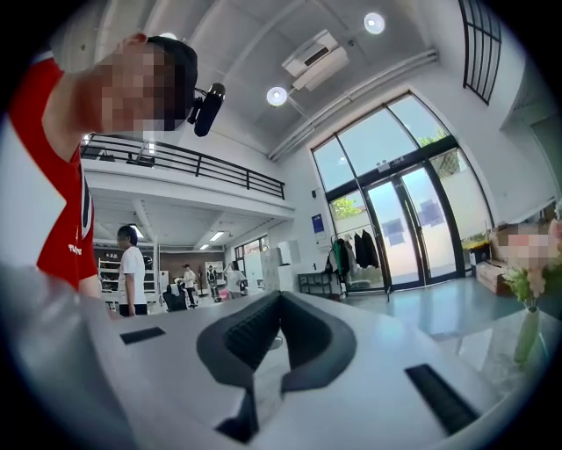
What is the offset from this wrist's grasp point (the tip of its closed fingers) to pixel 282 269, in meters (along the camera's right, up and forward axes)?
(0.000, -1.215, 3.383)

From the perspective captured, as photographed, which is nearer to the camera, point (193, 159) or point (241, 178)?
point (193, 159)

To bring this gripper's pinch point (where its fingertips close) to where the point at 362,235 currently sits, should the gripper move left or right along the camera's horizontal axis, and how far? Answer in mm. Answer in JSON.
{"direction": "right", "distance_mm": 1636}

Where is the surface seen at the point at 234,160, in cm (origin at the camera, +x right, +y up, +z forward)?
(-132.3, 173.6, 335.3)

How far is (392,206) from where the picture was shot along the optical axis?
2.343 meters

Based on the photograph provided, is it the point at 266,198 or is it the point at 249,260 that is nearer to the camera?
the point at 266,198

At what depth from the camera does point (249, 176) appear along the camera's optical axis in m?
3.414

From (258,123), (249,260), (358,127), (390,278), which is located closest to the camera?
(390,278)

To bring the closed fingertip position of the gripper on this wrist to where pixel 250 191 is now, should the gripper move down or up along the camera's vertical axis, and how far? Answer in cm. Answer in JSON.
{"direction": "up", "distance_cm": 82.8}

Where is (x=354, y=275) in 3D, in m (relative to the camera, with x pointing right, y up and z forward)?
(1.720, -1.263, 2.824)

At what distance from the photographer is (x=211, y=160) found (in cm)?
283.4

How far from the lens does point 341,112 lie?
292.9 cm

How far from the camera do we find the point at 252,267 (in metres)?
4.826

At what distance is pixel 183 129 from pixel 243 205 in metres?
2.804

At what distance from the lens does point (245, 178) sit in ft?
10.950

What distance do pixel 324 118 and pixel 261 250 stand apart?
4.736 meters

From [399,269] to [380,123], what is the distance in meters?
3.535

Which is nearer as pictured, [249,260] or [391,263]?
[391,263]

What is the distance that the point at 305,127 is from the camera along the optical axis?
10.978ft

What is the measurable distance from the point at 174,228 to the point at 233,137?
3.382m

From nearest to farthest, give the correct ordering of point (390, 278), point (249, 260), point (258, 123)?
point (390, 278), point (258, 123), point (249, 260)

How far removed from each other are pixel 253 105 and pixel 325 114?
7.169 ft

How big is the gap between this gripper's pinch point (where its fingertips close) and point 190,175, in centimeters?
313.5

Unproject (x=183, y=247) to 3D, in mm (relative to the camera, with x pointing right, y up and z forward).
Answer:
(-4559, -1133, 5239)

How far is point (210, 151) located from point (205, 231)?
2.610m

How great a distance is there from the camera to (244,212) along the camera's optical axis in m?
3.051

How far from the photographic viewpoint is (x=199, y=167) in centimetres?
249.3
